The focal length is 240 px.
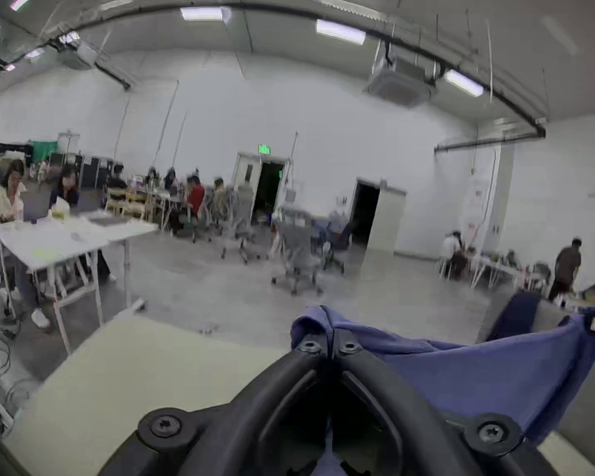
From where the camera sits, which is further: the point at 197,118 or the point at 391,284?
the point at 197,118

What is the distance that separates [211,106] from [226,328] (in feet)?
21.716

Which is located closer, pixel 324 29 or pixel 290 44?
pixel 324 29

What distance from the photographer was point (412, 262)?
653.5 cm

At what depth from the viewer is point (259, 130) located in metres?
6.339

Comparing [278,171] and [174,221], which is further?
[278,171]

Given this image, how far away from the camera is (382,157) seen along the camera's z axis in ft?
21.473

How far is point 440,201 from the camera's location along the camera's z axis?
6.754 meters

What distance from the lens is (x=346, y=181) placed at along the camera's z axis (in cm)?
666.0

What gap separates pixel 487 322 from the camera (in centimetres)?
96.9

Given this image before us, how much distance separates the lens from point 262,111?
623.8 cm

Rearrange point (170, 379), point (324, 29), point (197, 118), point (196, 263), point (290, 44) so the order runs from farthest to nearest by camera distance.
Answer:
point (197, 118) → point (290, 44) → point (324, 29) → point (196, 263) → point (170, 379)

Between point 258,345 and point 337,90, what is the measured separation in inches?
277.19

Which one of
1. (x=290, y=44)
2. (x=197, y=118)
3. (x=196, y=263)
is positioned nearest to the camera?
(x=196, y=263)

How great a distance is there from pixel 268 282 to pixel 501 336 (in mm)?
2708

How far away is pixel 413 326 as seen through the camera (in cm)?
249.6

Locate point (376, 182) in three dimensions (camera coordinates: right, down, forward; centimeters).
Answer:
(235.3, -167.4, 667.1)

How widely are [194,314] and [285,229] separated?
132.3cm

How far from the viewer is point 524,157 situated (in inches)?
188.12

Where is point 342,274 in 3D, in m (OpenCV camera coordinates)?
(0.795, 0.662, 4.165)

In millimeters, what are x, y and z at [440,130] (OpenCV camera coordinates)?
(4650, -3613, 6314)

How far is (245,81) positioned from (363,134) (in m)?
3.957

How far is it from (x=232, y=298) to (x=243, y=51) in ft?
20.865
